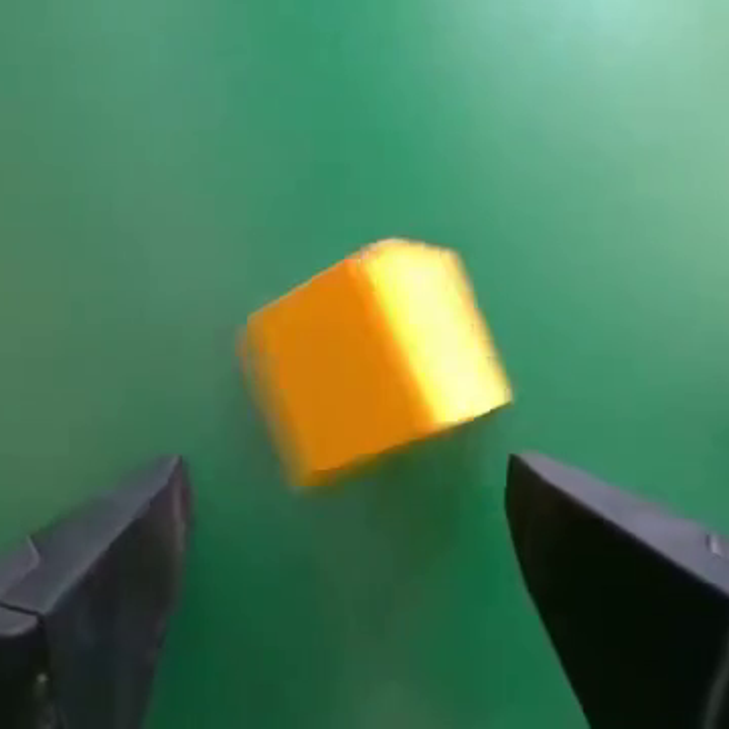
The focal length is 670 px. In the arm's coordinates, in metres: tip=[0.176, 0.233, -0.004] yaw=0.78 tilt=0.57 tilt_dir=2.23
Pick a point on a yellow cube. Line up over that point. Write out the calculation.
Yellow cube: pixel (331, 371)
Spot straight below the gripper: (345, 483)
Gap right in the picture ~ -0.004 m
Gap up in the picture ~ 0.017 m
Picture right, in the arm's axes = (cos(yaw), sin(yaw)) = (cos(0.78), sin(0.78)) = (0.711, 0.703)
Picture up, in the arm's axes = (-sin(yaw), cos(yaw)) = (-0.703, 0.711)
Move = gap right * picture right + gap up * picture up = -0.004 * (0.711, 0.703) + 0.017 * (-0.703, 0.711) = (-0.015, 0.009) m
Goal = tip + move = (0.176, 0.233) + (-0.015, 0.009) = (0.161, 0.242) m
Distance to move = sqrt((-0.015)**2 + 0.009**2) = 0.017 m
Lined up to begin with (within 0.02 m)? 0.017 < 0.02, so yes
